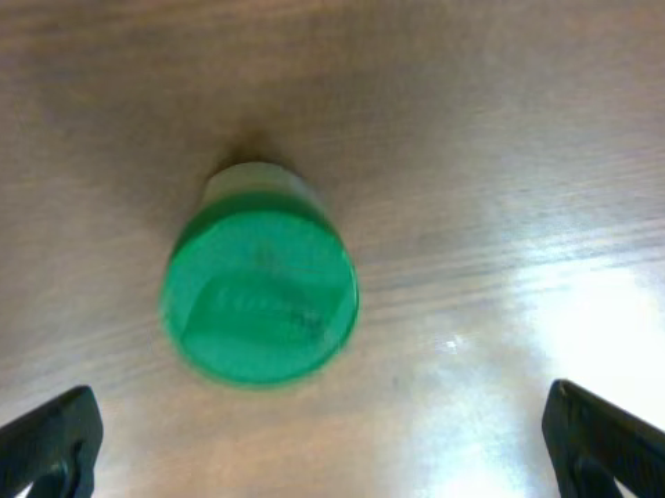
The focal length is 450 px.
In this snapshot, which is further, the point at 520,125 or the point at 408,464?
the point at 408,464

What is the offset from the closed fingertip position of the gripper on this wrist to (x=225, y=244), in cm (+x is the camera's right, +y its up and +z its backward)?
(-2.9, 3.5, -3.7)

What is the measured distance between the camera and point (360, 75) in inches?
7.94

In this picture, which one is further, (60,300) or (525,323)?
(525,323)

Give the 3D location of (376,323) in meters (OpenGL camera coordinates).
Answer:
(0.024, -0.041, -0.251)

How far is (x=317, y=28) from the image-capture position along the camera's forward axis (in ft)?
0.629

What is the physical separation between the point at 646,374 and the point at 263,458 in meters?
0.259

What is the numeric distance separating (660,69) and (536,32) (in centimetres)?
7.3

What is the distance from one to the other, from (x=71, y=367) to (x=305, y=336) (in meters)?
0.154

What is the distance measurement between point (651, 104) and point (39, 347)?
0.335 meters

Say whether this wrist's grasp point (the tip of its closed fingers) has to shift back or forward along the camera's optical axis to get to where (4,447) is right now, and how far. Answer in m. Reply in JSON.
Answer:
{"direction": "back", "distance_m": 0.028}

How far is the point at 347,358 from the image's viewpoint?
256mm

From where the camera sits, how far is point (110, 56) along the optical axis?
0.181 metres

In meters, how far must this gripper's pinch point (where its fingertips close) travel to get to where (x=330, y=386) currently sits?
0.172

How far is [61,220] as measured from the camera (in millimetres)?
201

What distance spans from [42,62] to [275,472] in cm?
25.0

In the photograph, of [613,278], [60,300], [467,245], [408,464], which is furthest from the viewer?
[408,464]

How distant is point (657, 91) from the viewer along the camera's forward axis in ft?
0.756

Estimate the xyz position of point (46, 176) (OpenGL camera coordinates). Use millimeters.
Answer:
(-125, 32, -193)

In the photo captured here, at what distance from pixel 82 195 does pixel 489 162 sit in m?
0.195

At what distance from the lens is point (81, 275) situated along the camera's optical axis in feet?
0.695

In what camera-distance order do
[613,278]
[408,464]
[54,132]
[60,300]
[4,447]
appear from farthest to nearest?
[408,464] > [613,278] > [60,300] > [54,132] > [4,447]

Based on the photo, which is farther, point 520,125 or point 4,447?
point 520,125

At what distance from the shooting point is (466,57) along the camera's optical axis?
207mm

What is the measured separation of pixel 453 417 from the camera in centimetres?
28.7

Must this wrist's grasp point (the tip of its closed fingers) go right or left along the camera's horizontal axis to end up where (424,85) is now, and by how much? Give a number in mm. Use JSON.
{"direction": "right", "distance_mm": 45}

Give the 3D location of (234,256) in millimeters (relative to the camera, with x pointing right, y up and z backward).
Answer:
(-29, -2, -133)
